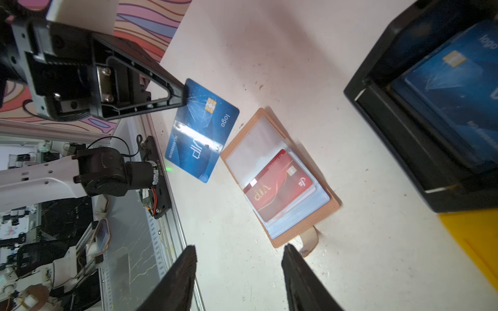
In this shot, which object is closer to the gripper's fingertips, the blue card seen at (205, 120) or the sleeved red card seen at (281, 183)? the blue card
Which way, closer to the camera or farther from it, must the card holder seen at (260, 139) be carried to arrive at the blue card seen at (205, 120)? closer
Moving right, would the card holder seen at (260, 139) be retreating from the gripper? yep
